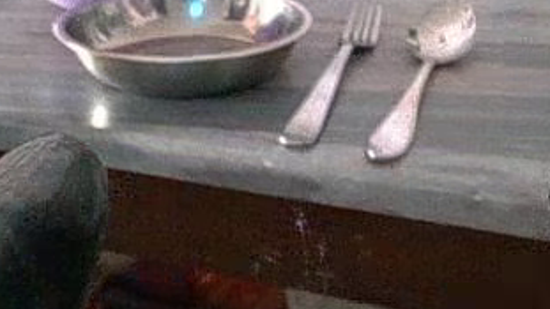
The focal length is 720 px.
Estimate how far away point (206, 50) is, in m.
0.421
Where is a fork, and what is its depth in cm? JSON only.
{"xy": [361, 27], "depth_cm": 46.7}
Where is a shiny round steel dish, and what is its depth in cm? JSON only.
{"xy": [174, 43], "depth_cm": 43.5}
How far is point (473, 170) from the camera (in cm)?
30.6
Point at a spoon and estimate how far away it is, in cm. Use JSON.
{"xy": [441, 39], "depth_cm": 41.8}
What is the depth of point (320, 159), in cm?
31.7
